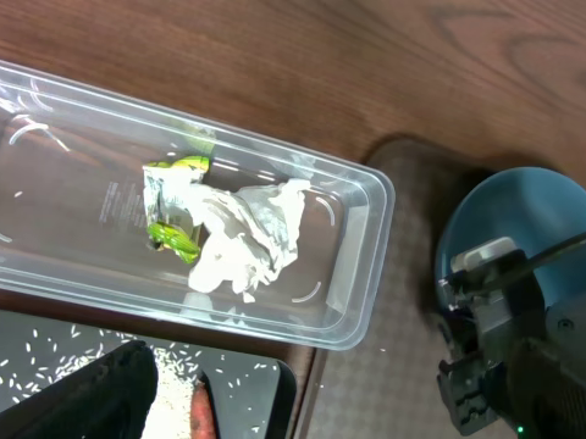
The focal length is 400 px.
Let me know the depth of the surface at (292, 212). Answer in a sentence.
The surface at (292, 212) appears at a camera distance of 34.6 cm.
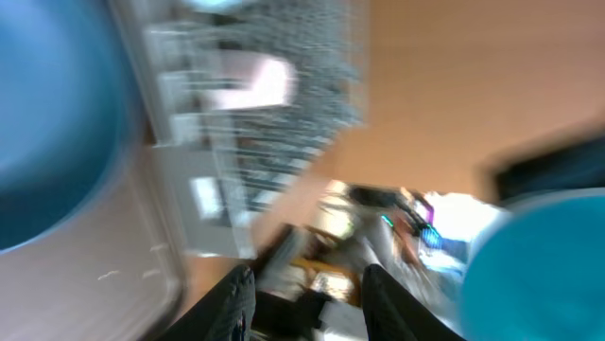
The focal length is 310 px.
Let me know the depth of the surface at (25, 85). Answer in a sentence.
The surface at (25, 85) appears at a camera distance of 23.3 cm.
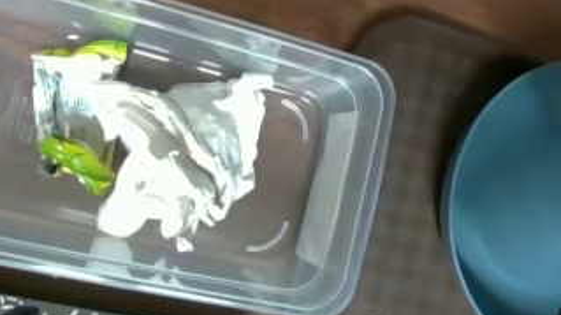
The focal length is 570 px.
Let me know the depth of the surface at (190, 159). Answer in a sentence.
The surface at (190, 159) appears at a camera distance of 30.8 cm.
